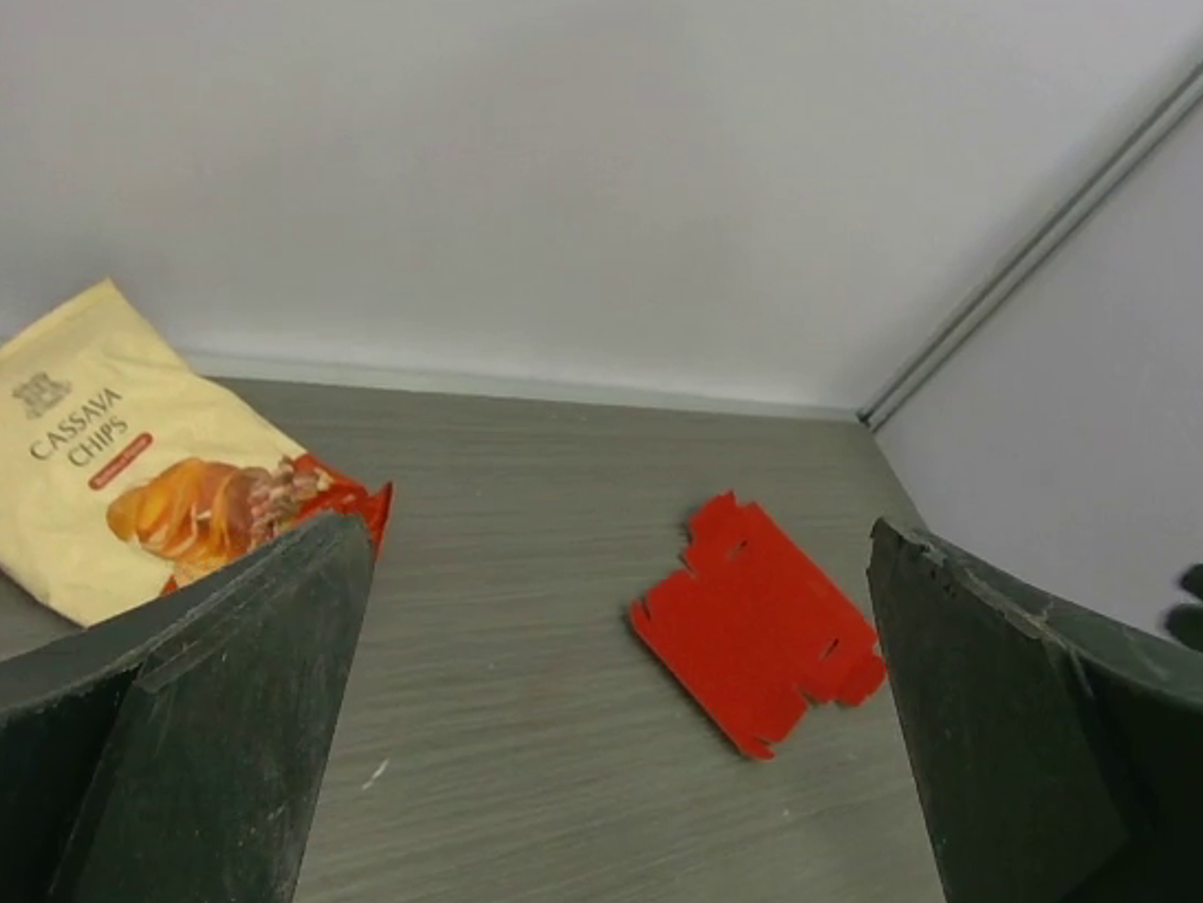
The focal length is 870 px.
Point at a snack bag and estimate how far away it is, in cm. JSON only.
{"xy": [102, 470], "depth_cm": 53.6}
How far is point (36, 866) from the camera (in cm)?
6.7
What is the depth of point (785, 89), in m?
0.69
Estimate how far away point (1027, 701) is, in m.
0.09
